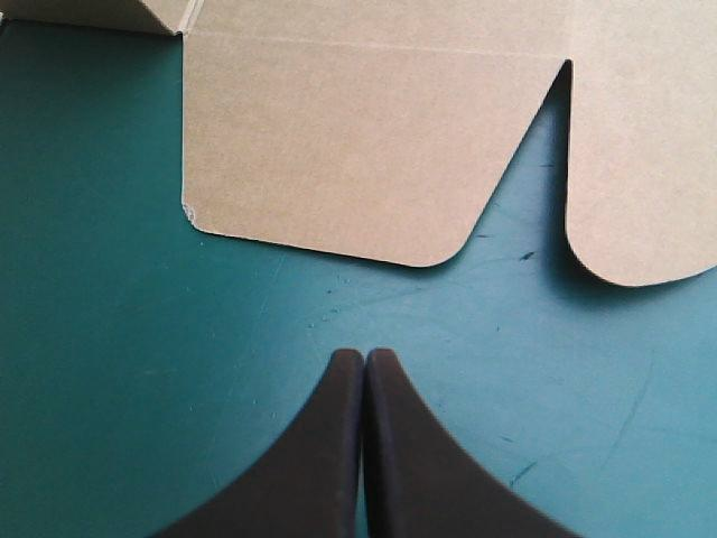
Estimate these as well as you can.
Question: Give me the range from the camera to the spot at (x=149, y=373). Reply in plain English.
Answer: Depth: 21.8cm.

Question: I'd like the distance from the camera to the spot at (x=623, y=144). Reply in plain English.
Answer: Estimated at 21.9cm.

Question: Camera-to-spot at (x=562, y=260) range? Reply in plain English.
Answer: I'd estimate 21.3cm.

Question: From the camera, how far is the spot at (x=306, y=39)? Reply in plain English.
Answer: 25.8cm.

